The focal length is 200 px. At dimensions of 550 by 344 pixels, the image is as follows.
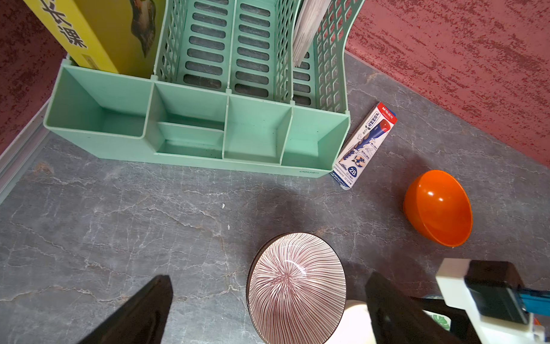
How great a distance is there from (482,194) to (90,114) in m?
0.702

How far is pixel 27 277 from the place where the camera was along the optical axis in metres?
0.213

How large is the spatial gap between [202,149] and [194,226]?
0.329ft

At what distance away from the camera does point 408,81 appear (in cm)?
47.4

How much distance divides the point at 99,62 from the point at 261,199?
0.237 meters

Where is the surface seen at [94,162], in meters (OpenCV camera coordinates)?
(-0.236, -0.011, 0.254)

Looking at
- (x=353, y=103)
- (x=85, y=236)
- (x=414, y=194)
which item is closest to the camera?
(x=85, y=236)

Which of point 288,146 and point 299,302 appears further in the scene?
point 288,146

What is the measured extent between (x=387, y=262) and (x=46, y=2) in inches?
18.96

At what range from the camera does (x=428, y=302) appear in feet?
0.814

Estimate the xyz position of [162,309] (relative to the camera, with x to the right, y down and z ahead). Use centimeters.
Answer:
(-4.9, 5.6, 8.7)

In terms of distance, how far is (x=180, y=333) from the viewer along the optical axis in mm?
242

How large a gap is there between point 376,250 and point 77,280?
41.1 centimetres

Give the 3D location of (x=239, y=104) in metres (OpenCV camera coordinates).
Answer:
(-0.044, -0.078, 0.248)

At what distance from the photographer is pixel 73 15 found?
0.481 feet

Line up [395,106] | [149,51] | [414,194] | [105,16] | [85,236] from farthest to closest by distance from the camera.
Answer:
[395,106]
[414,194]
[149,51]
[85,236]
[105,16]

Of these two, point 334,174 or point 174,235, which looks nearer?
point 174,235

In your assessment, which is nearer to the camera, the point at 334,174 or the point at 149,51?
the point at 149,51

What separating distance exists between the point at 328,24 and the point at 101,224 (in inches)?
17.32

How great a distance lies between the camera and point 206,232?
10.81 inches

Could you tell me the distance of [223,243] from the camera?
0.278 metres

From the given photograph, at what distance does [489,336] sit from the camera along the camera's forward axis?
0.566ft

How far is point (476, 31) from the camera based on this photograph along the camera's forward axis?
35.5 cm
